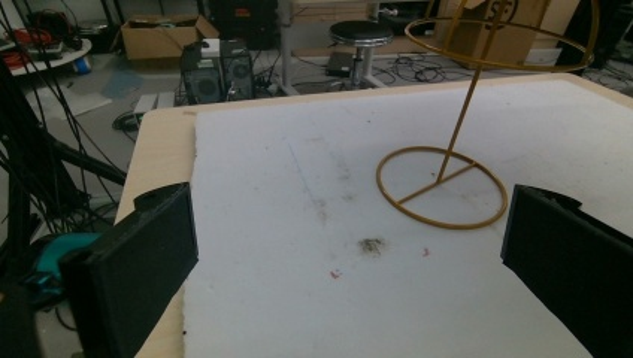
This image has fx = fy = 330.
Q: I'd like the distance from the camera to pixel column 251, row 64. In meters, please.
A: 1.751m from the camera.
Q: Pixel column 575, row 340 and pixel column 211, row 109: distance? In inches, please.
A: roughly 23.0in
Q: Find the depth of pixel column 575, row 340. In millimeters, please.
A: I'd estimate 262mm.
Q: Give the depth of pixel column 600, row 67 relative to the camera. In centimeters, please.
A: It's roughly 259.4cm from the lens.
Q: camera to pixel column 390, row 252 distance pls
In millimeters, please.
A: Approximately 326mm.
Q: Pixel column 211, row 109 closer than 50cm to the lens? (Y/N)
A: N.
